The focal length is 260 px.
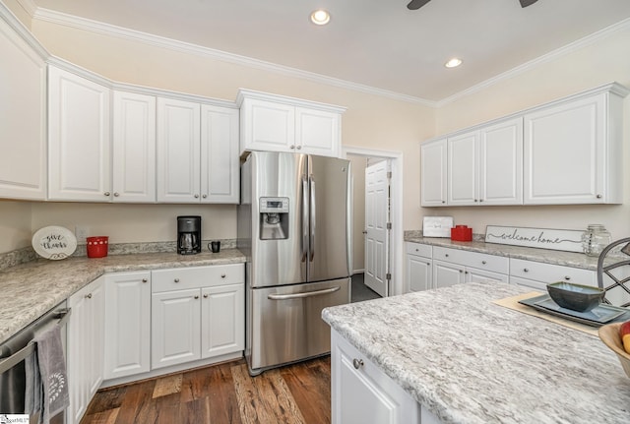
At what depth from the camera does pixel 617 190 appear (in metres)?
2.18

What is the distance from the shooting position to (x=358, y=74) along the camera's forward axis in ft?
10.2

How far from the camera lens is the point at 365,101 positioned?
137 inches

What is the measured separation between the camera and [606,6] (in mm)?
2045

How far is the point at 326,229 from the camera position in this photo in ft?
7.68

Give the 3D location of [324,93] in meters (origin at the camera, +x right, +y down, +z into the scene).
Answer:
(0.12, -1.46, 3.24)

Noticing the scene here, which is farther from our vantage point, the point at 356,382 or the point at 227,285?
the point at 227,285

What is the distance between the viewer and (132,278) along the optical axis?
1934mm

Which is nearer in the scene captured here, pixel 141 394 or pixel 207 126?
pixel 141 394

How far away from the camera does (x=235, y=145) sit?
254 centimetres

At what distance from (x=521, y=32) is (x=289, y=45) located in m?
2.12

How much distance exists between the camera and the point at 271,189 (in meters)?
2.14

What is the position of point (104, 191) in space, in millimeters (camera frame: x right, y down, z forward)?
(-1710, -168, 2129)

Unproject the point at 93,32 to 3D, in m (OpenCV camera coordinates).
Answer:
(-1.97, -1.59, 2.32)

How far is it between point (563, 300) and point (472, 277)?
76.2 inches

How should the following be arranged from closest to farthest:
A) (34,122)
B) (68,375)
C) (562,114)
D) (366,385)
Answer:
(366,385) < (68,375) < (34,122) < (562,114)

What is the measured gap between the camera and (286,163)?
2.18 meters

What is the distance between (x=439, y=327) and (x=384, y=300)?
1.01 ft

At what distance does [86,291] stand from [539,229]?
3.93m

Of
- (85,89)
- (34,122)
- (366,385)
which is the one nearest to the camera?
(366,385)

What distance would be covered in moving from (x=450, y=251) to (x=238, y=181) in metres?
2.46

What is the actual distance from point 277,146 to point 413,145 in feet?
7.49
